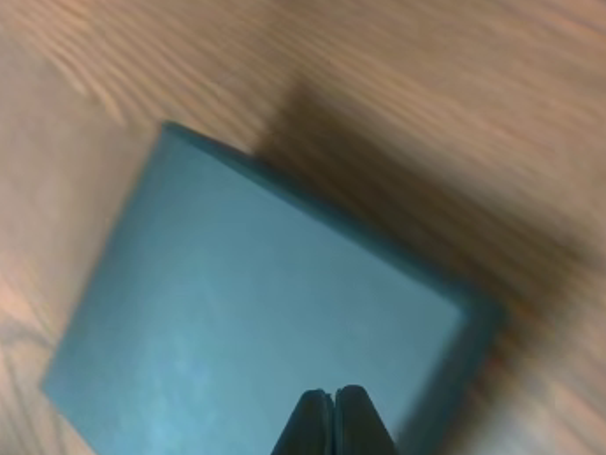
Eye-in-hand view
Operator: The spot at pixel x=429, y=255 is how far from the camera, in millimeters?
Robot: around 321 millimeters
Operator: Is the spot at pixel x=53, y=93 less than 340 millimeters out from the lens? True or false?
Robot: false
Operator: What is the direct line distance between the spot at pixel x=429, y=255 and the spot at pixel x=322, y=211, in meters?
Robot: around 0.083 meters
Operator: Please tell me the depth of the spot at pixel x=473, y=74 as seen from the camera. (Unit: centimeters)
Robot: around 32.1 centimeters
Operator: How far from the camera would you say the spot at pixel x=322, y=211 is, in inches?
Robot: around 10.7 inches
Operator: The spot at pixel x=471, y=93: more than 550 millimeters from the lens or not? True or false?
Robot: false
